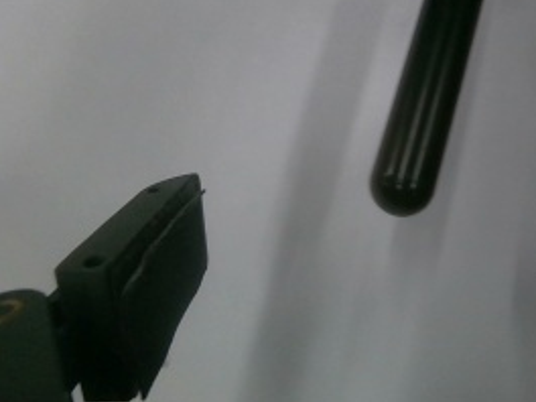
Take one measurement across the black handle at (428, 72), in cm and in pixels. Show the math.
Real size: about 1.5 cm
Edge pixels: (404, 66), (459, 81)
Apparent size = sqrt((459 - 404)^2 + (81 - 66)^2) = 57 px
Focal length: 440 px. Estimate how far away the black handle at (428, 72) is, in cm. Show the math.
Distance from the camera = focal length * real size / apparent size = 440 * 1.5 / 57 = 11.6 cm
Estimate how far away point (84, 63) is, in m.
0.172
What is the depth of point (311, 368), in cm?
14.3
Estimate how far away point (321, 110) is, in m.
0.166
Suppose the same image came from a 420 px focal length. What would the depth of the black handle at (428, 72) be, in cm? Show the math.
Distance from the camera = focal length * real size / apparent size = 420 * 1.5 / 57 = 11.1 cm
